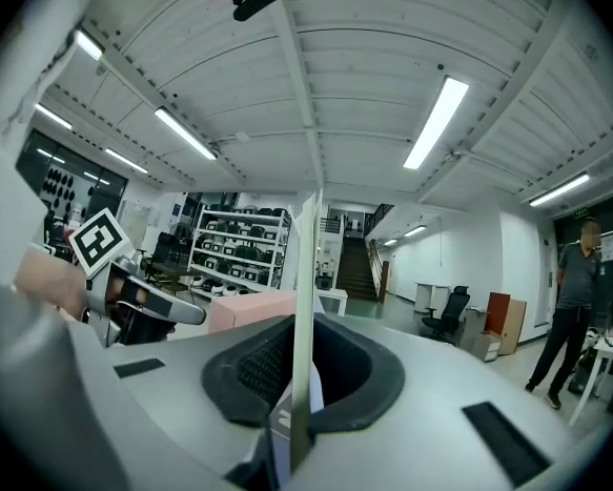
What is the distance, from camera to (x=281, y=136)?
203.9 cm

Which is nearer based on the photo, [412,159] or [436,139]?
[436,139]

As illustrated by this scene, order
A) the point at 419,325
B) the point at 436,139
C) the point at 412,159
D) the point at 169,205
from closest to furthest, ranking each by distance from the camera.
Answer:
1. the point at 436,139
2. the point at 412,159
3. the point at 419,325
4. the point at 169,205

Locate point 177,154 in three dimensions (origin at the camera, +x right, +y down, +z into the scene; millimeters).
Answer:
(-2870, -1966, 2598)

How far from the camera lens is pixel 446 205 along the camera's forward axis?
2.678 m

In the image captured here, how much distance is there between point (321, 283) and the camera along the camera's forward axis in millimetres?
2529

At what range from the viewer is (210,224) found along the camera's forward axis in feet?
10.965

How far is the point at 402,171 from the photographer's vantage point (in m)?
2.300

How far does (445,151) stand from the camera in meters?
1.557

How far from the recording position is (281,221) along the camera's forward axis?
2.823 metres

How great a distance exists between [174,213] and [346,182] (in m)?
6.349

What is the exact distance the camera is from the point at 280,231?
2.831m

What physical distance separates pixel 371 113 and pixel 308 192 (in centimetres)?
203.6

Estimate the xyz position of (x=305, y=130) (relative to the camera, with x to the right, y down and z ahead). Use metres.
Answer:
(-0.017, -1.370, 1.630)

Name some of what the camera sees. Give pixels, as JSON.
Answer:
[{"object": "notebook", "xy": [302, 315]}]

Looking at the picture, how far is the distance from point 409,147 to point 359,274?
4020 mm

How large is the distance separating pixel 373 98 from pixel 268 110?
126.8cm

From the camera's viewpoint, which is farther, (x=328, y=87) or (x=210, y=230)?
(x=210, y=230)
